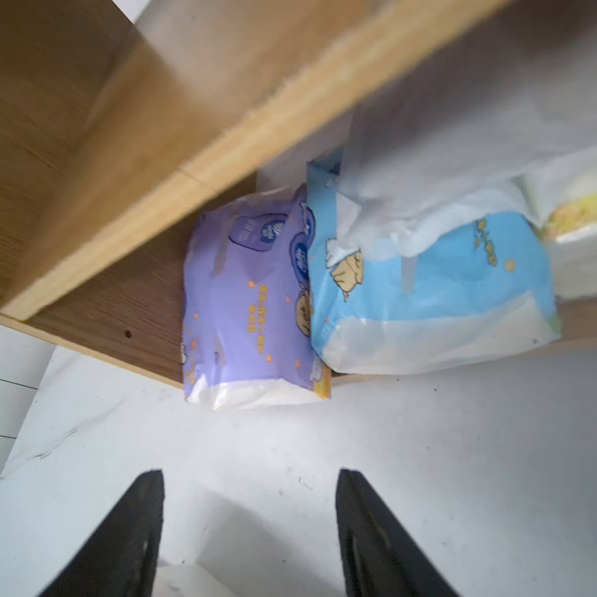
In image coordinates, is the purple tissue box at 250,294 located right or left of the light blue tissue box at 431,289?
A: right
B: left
B
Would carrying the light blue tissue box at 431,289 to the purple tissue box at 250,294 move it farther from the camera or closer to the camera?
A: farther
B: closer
A
